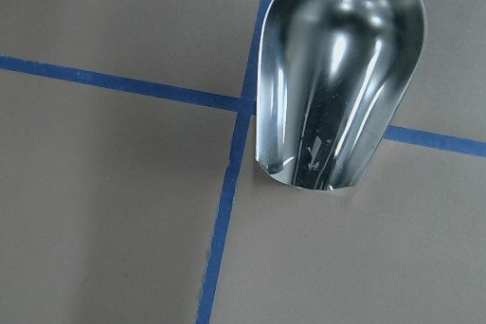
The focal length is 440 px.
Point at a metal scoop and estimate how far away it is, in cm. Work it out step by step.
Pixel: (343, 31)
Opposite edges: (261, 38), (404, 91)
Span in the image = √((404 − 261)² + (91 − 38)²) = 153 px
Actual span ≈ 9.5 cm
Depth = focal length × actual span / span in the image = 440 × 9.5 / 153 = 27.3 cm
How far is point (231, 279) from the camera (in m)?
0.32
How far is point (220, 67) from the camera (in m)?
0.32
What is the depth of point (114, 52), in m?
0.32
